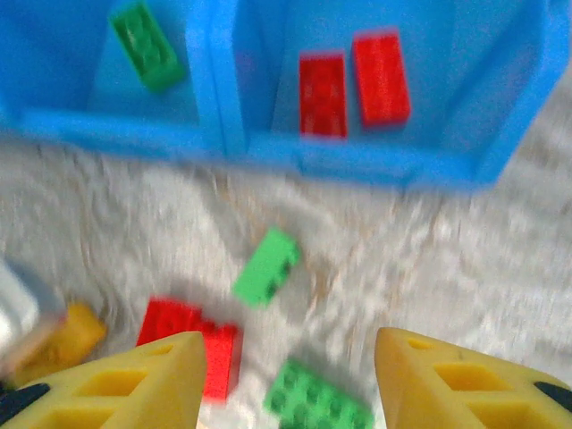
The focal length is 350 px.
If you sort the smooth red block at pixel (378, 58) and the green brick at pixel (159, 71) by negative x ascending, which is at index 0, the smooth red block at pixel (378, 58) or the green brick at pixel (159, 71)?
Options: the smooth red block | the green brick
the smooth red block
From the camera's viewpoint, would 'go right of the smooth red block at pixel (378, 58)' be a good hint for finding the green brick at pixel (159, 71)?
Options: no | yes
no
